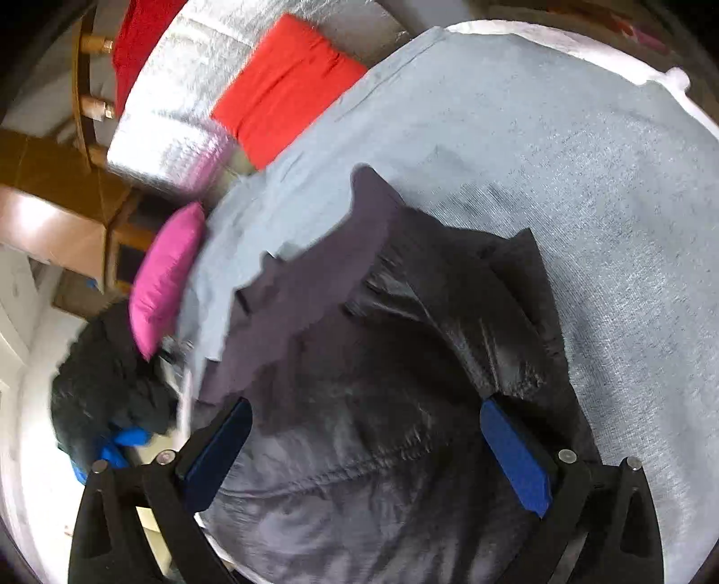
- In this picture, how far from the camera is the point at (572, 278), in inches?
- about 5.1 inches
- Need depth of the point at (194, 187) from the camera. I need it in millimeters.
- about 813 millimeters
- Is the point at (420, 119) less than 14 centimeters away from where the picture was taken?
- no
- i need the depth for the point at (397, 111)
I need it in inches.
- about 11.8 inches
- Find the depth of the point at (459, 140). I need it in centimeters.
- about 21.4 centimeters
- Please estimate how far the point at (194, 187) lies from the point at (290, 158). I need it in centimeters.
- about 58.8 centimeters
